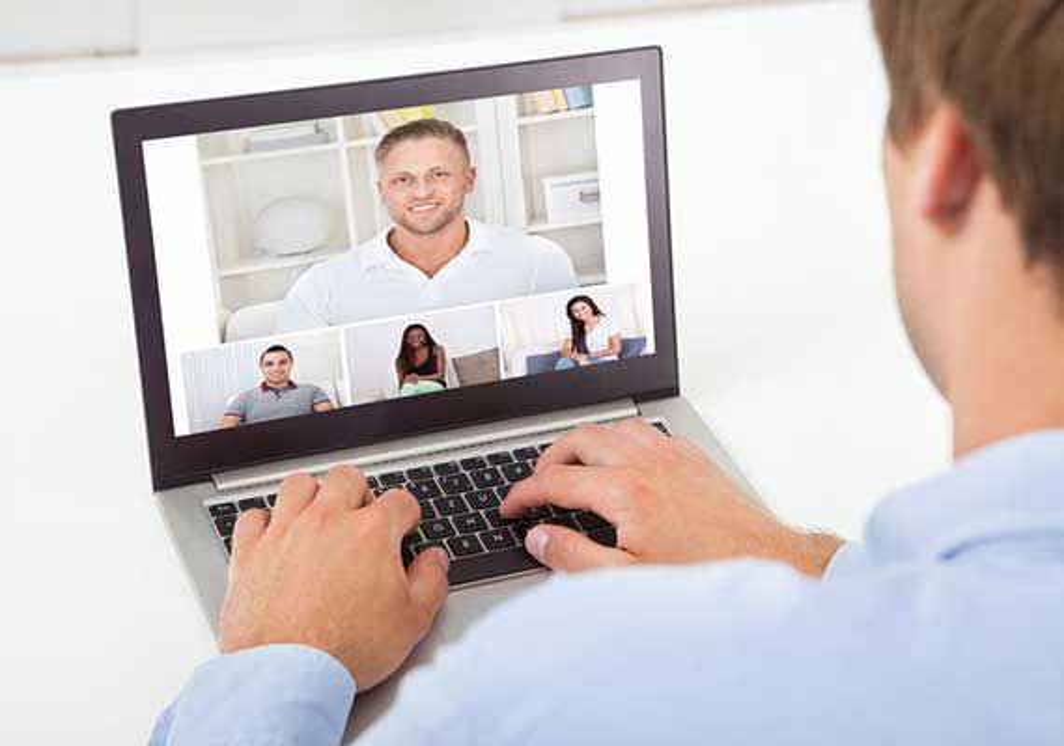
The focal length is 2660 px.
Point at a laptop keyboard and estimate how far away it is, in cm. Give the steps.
Pixel: (458, 511)
Edges: (208, 508), (615, 530)
Apparent size = sqrt((615 - 208)^2 + (530 - 508)^2) = 408 px
Actual size ≈ 23.3 cm
Depth = focal length * actual size / apparent size = 2660 * 23.3 / 408 = 151.9 cm
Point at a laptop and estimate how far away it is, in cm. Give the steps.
Pixel: (392, 329)
Edges: (140, 379), (667, 211)
Apparent size = sqrt((667 - 140)^2 + (379 - 211)^2) = 553 px
Actual size ≈ 32.8 cm
Depth = focal length * actual size / apparent size = 2660 * 32.8 / 553 = 157.8 cm
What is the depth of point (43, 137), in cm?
172.3
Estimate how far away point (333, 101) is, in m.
1.554
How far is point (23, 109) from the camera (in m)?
1.717
